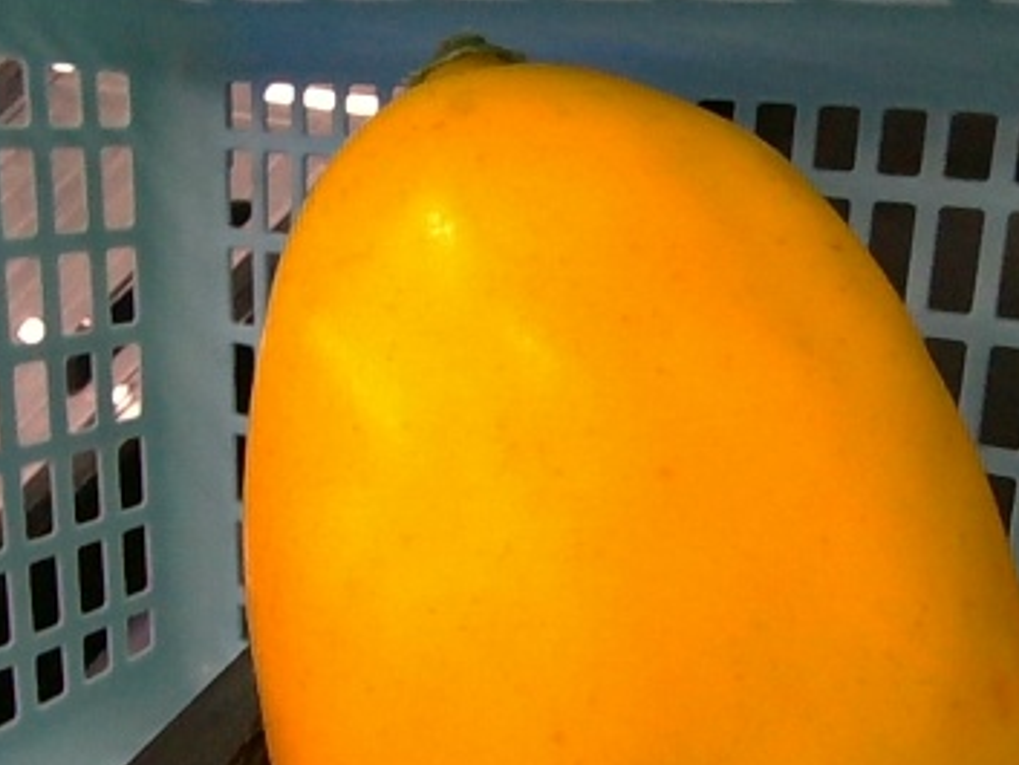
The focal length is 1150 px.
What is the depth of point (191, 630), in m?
0.335
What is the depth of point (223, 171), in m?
0.308
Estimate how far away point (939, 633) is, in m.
0.069
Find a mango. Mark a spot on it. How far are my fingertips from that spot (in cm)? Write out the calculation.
Where the fingertips would meet: at (629, 632), depth ≈ 10.0 cm
Mango: at (653, 624), depth ≈ 6.5 cm
Ahead = object depth − fingertip depth = 6.5 − 10.0 = -3.5 cm
Right of the fingertips ≈ -0.1 cm
Down from the fingertips ≈ -0.8 cm
Straight-line distance = √(ahead² + right² + down²) = √((-3.5)² + (-0.1)² + (-0.8)²) = 3.6 cm
